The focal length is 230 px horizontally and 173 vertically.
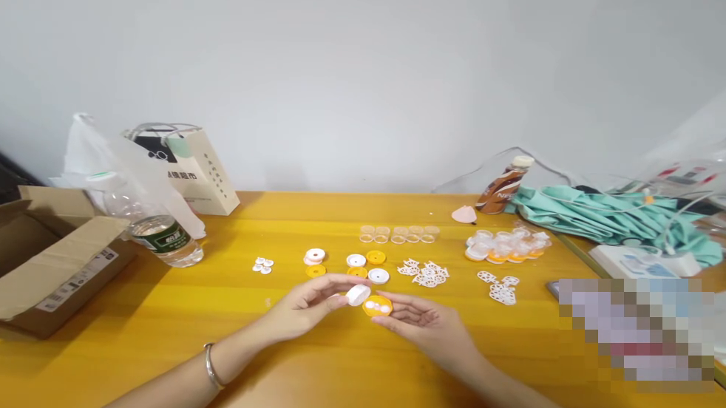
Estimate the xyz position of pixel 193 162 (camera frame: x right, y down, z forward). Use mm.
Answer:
(-324, -105, 426)

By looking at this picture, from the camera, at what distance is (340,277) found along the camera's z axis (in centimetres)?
24.7

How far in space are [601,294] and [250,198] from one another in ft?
2.331

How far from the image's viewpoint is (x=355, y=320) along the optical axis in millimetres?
299

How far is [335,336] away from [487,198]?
1.594 ft

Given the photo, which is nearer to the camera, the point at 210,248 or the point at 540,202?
the point at 210,248

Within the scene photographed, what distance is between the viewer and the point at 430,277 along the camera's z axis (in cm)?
38.8

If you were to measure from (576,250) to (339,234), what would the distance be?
17.84 inches

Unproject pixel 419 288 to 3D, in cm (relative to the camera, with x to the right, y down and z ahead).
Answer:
(8.8, 18.0, 36.2)

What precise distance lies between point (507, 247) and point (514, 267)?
52 millimetres

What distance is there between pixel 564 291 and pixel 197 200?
71.7cm

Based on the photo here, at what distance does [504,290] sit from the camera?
1.226 ft

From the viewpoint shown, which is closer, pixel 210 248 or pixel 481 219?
pixel 210 248

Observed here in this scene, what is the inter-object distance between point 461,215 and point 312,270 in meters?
0.377

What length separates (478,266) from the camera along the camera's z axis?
424 millimetres

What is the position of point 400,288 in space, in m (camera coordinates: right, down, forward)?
(0.059, 0.179, 0.362)

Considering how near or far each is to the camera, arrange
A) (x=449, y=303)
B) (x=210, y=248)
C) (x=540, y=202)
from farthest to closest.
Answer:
(x=540, y=202) → (x=210, y=248) → (x=449, y=303)

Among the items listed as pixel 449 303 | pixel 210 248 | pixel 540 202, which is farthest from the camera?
pixel 540 202

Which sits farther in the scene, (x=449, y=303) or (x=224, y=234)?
(x=224, y=234)

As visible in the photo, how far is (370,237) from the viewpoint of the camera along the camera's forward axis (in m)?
0.471

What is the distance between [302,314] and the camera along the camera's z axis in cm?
21.1

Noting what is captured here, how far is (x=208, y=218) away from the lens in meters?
0.512

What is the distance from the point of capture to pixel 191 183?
0.460 metres
